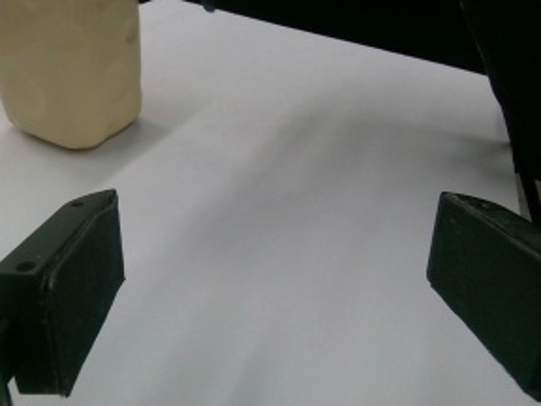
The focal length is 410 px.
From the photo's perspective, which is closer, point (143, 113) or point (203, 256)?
point (203, 256)

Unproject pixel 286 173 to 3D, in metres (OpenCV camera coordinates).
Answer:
(0.011, -0.022, 0.310)

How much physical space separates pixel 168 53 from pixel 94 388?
1.225ft

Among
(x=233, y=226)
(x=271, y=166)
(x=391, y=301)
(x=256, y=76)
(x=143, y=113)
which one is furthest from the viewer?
(x=256, y=76)

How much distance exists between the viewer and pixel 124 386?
0.171m

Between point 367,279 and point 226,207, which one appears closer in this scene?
point 367,279

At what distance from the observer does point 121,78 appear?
0.285 metres

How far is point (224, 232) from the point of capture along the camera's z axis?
0.830ft

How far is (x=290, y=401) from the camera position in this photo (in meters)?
0.180

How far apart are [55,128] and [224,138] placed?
5.05 inches

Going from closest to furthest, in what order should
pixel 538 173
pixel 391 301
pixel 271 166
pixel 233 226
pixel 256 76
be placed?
pixel 391 301, pixel 233 226, pixel 271 166, pixel 538 173, pixel 256 76

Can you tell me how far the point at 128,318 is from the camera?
196 millimetres

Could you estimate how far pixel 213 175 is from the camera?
29.5cm

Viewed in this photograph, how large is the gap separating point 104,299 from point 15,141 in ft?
0.862

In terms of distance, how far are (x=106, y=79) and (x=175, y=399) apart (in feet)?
0.687

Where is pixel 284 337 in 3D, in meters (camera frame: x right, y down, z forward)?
(0.007, 0.067, 0.204)

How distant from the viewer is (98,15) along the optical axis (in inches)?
9.63

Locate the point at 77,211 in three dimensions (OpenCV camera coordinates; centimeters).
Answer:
(-4.2, 0.2, 8.5)

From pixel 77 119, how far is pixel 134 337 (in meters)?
0.160

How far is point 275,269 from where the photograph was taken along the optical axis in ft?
0.777

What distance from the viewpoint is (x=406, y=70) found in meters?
0.504

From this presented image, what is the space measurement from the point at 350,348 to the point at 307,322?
0.96 inches

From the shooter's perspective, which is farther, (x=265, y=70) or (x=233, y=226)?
(x=265, y=70)
